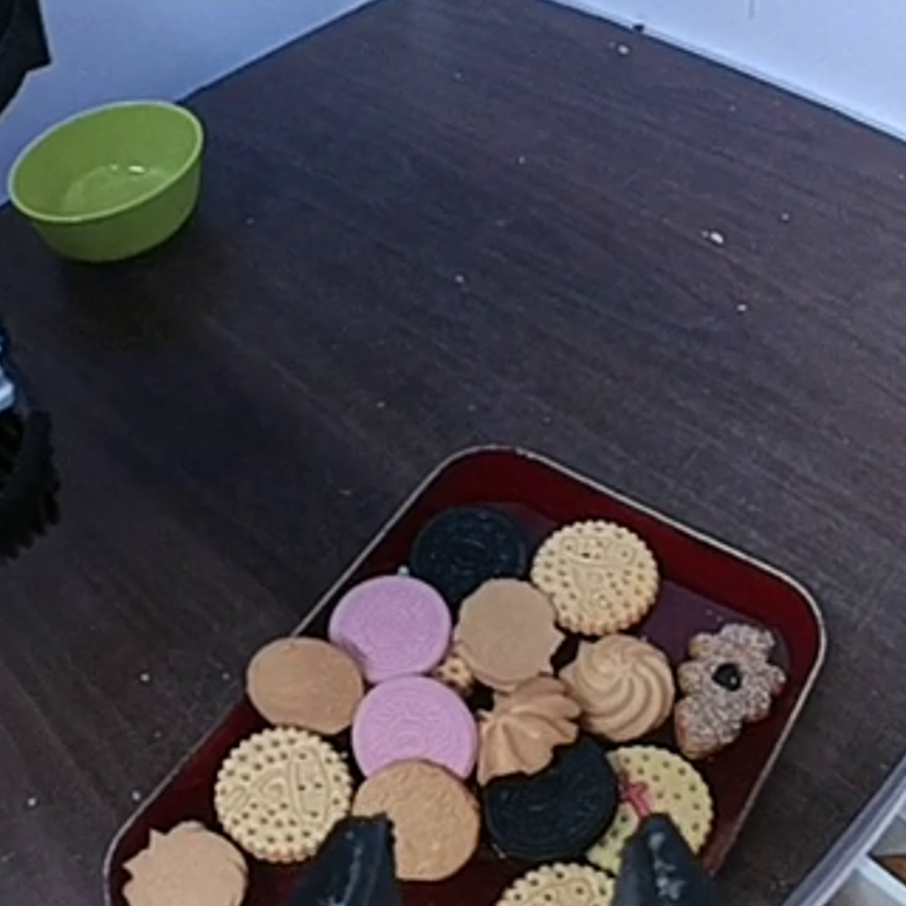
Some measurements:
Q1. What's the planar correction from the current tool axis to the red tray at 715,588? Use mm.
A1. Right 84 millimetres; down 140 millimetres

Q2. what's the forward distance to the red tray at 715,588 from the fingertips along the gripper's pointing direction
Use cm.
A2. 22.3 centimetres

